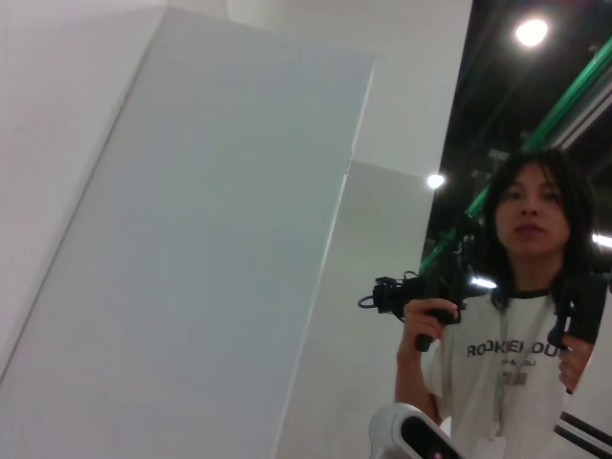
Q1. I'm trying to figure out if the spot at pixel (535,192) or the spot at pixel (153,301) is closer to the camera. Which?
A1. I'd say the spot at pixel (153,301).

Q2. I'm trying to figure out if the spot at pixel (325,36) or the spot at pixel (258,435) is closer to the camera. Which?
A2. I'd say the spot at pixel (258,435).

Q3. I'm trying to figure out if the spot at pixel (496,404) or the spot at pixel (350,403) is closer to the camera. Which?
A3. I'd say the spot at pixel (496,404).

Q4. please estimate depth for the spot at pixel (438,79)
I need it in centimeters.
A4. About 201.1cm.

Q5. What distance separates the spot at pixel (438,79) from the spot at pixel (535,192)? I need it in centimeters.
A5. 104.3cm or so.

